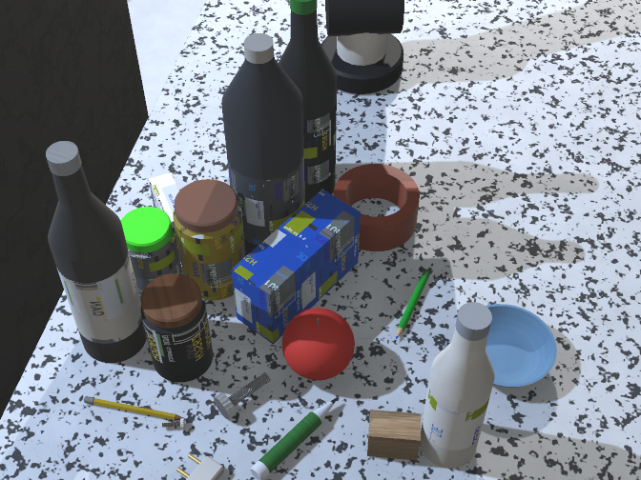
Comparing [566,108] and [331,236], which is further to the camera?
[566,108]

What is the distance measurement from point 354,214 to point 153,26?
1581 mm

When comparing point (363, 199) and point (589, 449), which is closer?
point (589, 449)

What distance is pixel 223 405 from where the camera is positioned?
101.2 cm

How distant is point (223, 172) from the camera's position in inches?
50.18

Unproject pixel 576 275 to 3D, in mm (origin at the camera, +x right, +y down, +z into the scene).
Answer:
(310, 43, 1161)

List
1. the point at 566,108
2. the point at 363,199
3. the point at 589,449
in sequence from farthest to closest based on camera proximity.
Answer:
the point at 566,108 → the point at 363,199 → the point at 589,449

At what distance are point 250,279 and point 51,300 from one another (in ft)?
2.36

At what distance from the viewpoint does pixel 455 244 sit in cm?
119.3

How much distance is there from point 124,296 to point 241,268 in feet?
0.43

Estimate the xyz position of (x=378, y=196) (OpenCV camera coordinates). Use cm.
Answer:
(7.5, -5.7, 124.1)

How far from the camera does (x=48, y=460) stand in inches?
39.30

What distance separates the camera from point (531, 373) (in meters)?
1.06

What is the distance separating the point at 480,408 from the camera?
0.91m

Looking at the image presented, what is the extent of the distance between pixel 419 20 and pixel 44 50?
0.59 metres

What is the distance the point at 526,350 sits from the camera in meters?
1.08

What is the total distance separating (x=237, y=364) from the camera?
1.08 meters
